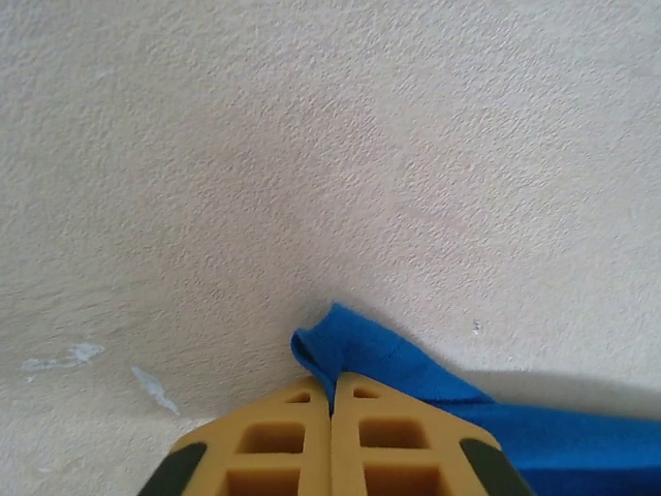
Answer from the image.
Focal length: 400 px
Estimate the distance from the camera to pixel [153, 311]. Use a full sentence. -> From the look of it, pixel [153, 311] is 86 mm from the camera.
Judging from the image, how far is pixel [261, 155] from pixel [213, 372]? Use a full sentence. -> A straight line from pixel [261, 155] to pixel [213, 372] would be 50 mm long.
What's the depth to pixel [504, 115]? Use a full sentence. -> From the lens, pixel [504, 115] is about 88 mm away.
